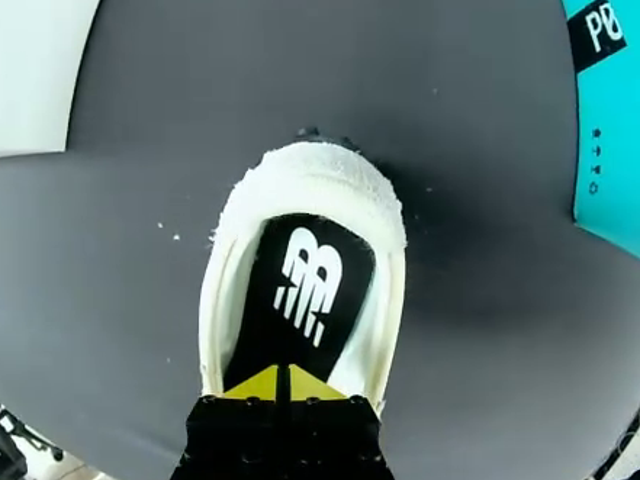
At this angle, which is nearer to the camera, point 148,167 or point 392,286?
point 392,286

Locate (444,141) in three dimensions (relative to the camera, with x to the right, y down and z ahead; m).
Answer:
(0.079, -0.062, 0.176)

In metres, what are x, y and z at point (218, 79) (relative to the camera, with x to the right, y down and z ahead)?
(-0.062, -0.104, 0.170)

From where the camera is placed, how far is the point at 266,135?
0.176 metres

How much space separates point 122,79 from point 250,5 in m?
0.106

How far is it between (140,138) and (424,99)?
0.618ft

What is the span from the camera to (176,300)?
19.4cm

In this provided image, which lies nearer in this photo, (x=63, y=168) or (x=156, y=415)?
(x=63, y=168)

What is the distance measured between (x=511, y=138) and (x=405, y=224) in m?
0.102

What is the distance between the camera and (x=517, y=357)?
201mm

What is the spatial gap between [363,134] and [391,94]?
32mm

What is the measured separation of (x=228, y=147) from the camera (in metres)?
0.178

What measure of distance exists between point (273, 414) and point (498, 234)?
0.182 m

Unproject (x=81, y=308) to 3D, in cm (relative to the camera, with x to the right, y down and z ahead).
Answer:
(-19.9, 5.5, 19.7)

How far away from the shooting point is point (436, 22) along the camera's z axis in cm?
16.2

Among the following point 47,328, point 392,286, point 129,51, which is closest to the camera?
point 392,286

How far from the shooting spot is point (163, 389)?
0.682 ft

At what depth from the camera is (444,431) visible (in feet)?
0.698

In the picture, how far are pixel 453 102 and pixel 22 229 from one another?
1.216 ft

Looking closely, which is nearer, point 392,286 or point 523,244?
point 392,286

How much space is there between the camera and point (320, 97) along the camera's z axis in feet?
0.567

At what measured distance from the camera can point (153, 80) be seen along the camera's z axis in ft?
0.555

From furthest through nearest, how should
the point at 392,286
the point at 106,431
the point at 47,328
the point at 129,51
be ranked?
the point at 106,431, the point at 47,328, the point at 129,51, the point at 392,286
